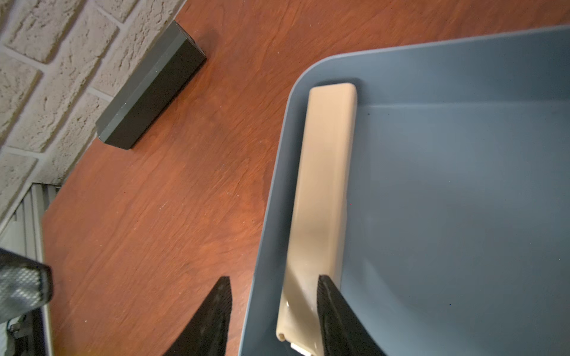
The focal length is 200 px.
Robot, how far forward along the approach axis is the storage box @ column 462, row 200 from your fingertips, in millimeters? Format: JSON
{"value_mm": 31}
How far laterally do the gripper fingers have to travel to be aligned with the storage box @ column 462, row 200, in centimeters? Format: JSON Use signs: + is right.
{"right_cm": 10.0}
